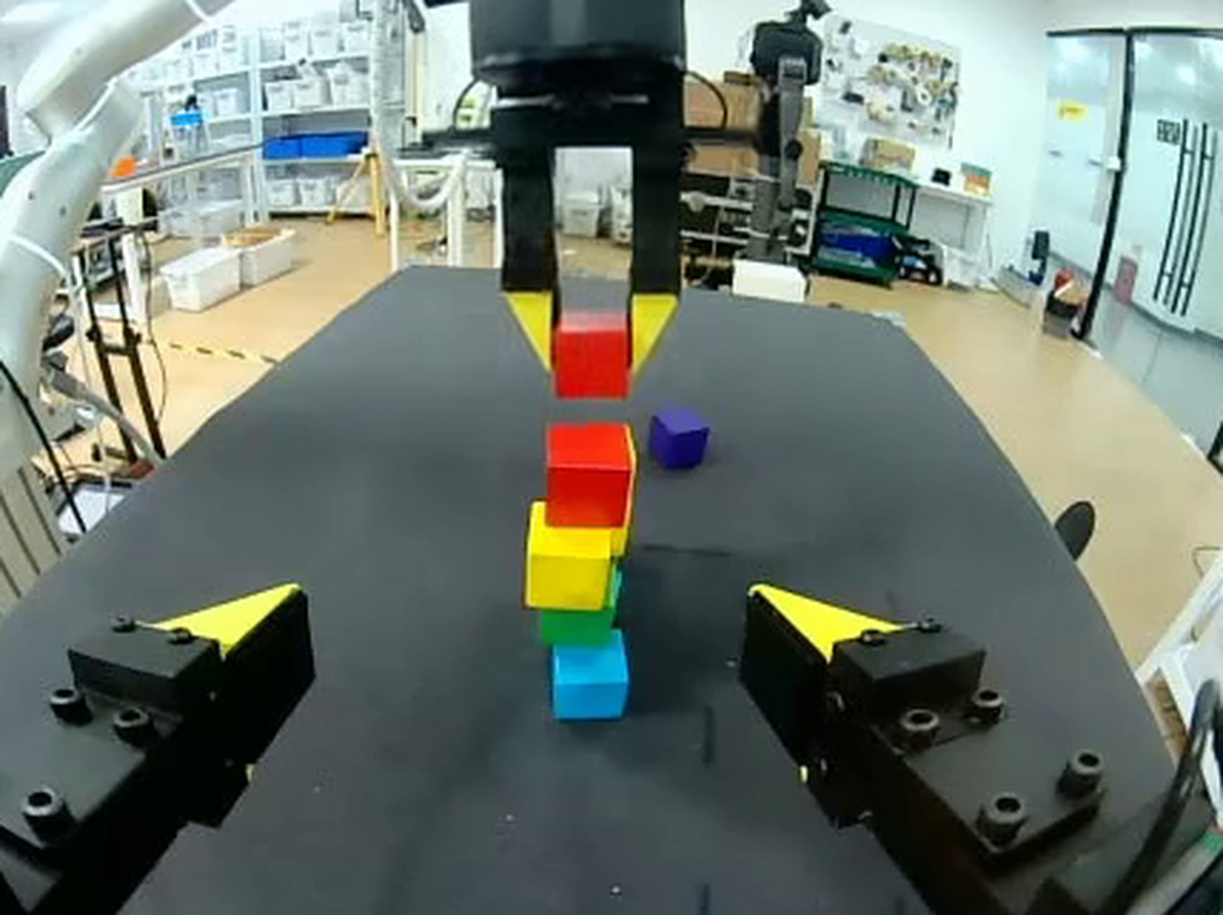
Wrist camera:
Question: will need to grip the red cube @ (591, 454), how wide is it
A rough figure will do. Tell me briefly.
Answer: The real-world width of the red cube @ (591, 454) is close to 0.03 m.

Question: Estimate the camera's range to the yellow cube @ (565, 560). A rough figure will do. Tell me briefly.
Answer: The camera is separated from the yellow cube @ (565, 560) by 0.21 m.

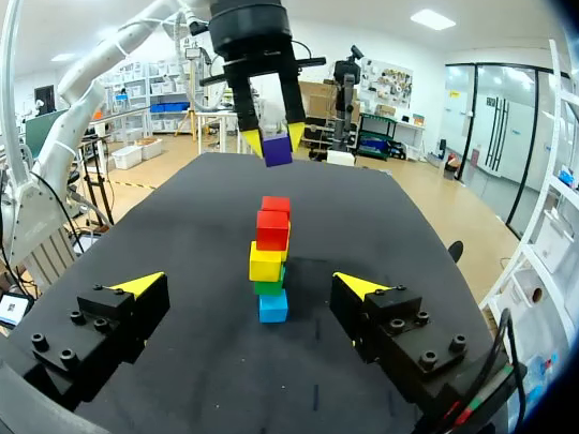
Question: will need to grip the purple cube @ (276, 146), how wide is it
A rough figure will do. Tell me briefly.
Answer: The real-world width of the purple cube @ (276, 146) is close to 0.03 m.

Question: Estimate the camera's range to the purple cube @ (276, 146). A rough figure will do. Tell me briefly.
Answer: The camera is separated from the purple cube @ (276, 146) by 0.24 m.

